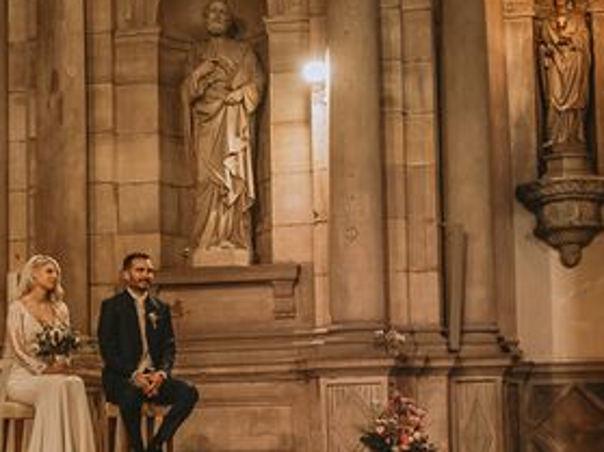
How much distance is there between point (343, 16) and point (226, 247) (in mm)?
2538

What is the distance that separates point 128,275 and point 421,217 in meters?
3.78

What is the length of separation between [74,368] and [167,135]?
2675 mm

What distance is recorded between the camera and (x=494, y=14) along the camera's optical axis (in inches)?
670

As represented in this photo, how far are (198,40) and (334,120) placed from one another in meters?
2.38

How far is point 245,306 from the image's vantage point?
14584 millimetres

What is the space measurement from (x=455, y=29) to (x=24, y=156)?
4.39 m

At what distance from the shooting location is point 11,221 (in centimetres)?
1515

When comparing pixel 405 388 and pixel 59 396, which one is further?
pixel 405 388

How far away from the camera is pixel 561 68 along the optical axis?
1644 cm

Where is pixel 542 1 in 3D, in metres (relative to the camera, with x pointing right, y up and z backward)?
(2.63, 2.45, -16.95)

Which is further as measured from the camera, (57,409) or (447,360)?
(447,360)

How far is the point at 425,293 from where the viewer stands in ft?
46.6

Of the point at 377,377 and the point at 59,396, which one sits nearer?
the point at 59,396

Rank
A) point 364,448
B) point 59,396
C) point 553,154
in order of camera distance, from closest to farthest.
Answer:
point 59,396 → point 364,448 → point 553,154

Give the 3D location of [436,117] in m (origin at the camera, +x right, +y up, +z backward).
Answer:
(1.27, 1.02, -14.63)

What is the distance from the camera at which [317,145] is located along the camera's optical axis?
14555 mm

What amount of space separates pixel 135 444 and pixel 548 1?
7.77m

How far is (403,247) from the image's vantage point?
14.3 m

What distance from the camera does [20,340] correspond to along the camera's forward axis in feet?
35.7

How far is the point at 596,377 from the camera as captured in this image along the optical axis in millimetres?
16157

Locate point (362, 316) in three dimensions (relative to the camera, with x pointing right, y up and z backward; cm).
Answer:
(55, -82, -1373)

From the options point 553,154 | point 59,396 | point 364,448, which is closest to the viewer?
point 59,396
